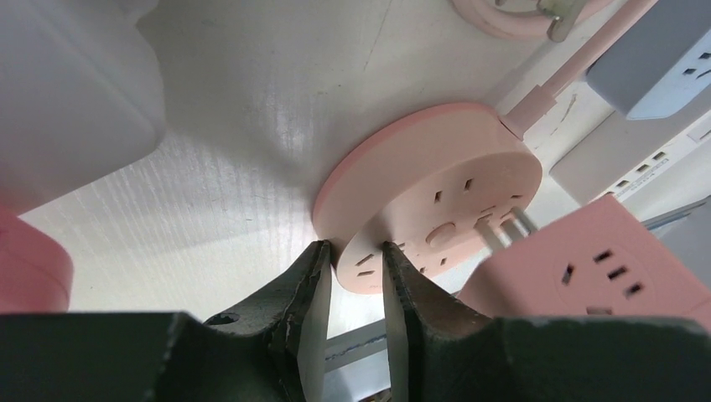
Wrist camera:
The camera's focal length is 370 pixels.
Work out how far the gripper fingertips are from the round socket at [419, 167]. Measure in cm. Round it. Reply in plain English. 5 centimetres.
